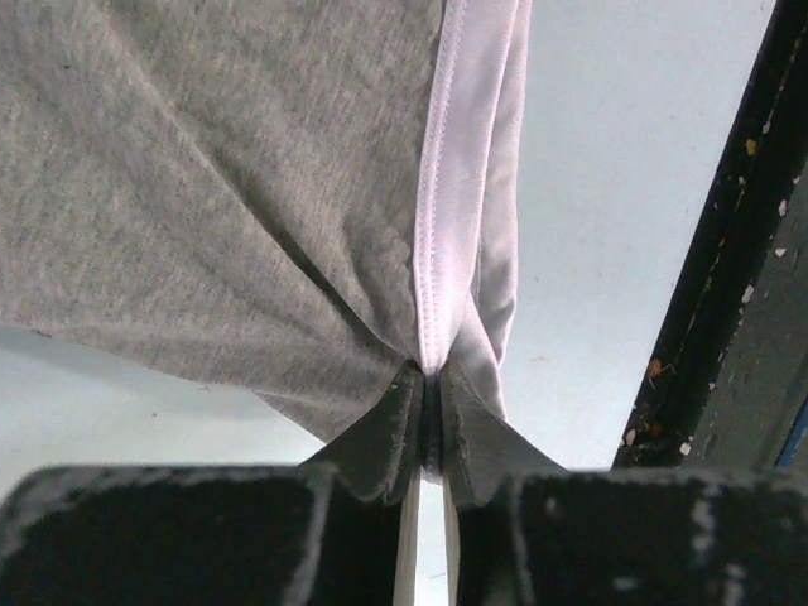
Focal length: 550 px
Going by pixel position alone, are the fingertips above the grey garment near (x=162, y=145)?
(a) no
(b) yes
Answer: (a) no
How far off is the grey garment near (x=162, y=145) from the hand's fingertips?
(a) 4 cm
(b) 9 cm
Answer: (b) 9 cm
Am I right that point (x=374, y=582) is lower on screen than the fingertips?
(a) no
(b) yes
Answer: (b) yes
